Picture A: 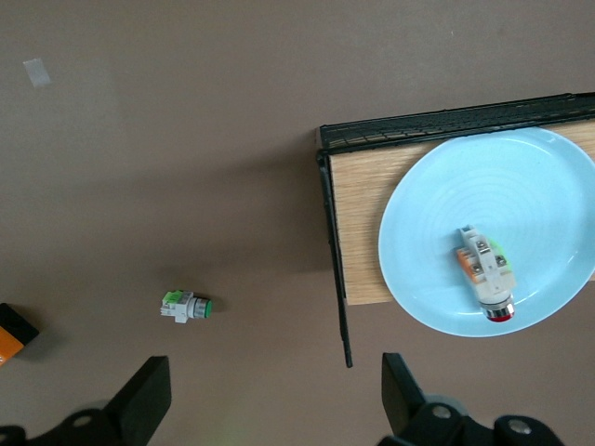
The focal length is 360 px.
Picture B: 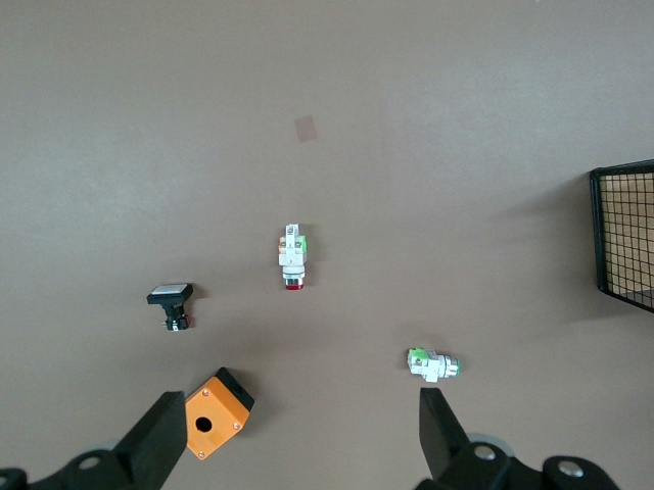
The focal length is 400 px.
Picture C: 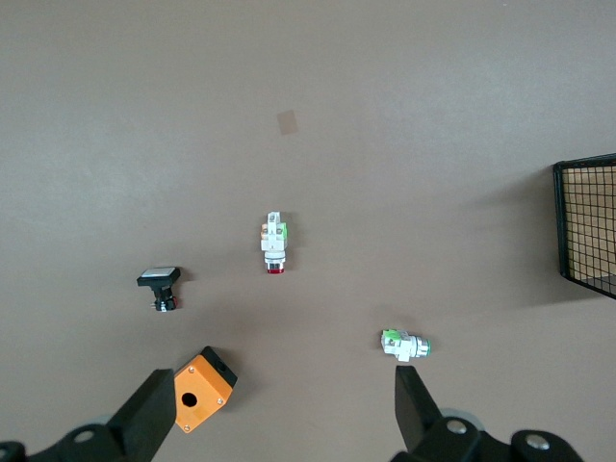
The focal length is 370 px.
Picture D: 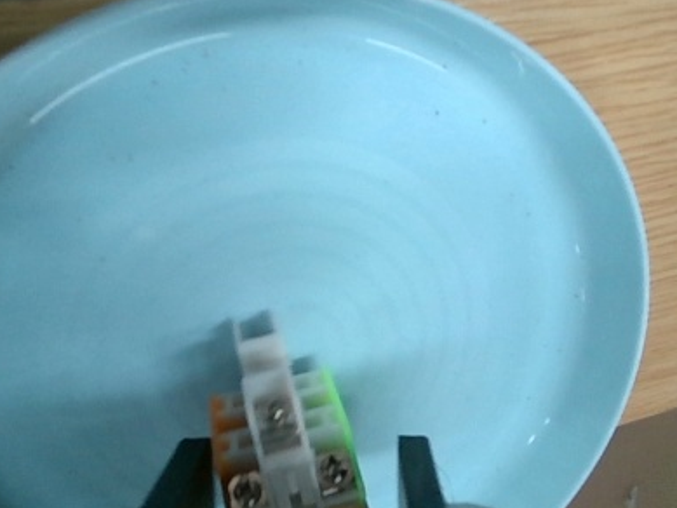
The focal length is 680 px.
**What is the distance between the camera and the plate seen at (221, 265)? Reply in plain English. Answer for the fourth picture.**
Looking through the camera, the plate seen at (221, 265) is about 15.9 cm away.

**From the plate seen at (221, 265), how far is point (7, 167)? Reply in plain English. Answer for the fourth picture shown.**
In the real scene, the plate seen at (221, 265) and point (7, 167) are separated by 5.0 cm, point to point.

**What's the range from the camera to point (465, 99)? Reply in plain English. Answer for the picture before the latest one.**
The camera's distance to point (465, 99) comes out to 48.5 cm.

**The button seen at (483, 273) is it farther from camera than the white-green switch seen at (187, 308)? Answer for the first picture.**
nope

